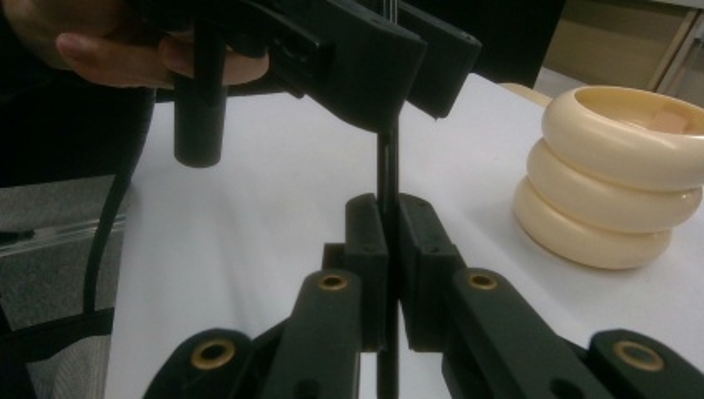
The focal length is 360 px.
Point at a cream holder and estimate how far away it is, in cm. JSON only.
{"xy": [610, 190], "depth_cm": 21.4}
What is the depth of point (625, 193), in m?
0.211
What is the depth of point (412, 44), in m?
0.076
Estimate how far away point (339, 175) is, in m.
0.324
